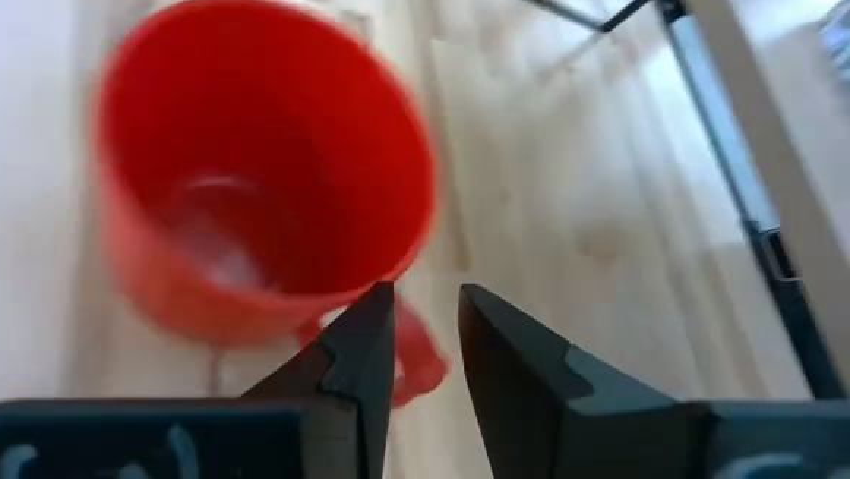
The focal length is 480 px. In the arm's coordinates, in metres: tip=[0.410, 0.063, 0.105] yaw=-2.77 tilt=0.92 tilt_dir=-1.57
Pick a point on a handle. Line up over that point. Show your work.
Handle: pixel (416, 366)
Where the gripper would land: (305, 373)
Gap right in the image ≈ 0.008 m
Gap up in the image ≈ -0.011 m
Image right, in the arm's axes = (cos(yaw), sin(yaw)) = (cos(-2.77), sin(-2.77)) = (-0.932, -0.363)
Image up, in the arm's axes = (-sin(yaw), cos(yaw)) = (0.363, -0.932)
Move = gap right × image right + gap up × image up = 0.008 × (-0.932, -0.363) + (-0.011) × (0.363, -0.932) = (-0.011, 0.007) m
New position = tip + move = (0.410, 0.063) + (-0.011, 0.007) = (0.399, 0.070) m
Length of the move = √((-0.011)² + 0.007²) = 0.013 m
Lined up already (within 0.02 m)? 0.013 < 0.02, so yes
